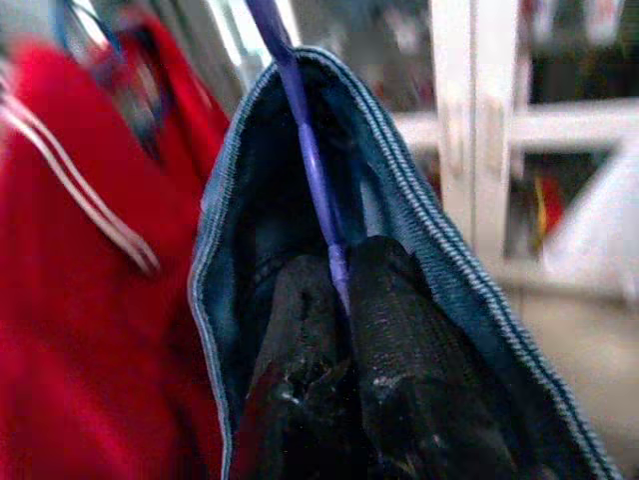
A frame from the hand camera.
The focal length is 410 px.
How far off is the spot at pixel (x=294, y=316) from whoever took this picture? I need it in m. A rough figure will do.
0.07 metres.
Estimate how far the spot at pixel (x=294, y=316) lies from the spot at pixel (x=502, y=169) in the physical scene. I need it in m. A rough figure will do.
0.82 metres.
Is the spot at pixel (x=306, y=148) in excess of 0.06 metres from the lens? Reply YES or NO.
YES.
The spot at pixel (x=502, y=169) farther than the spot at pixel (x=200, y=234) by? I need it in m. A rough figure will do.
0.67 metres.
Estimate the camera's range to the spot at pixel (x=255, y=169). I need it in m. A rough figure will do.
0.12 metres.
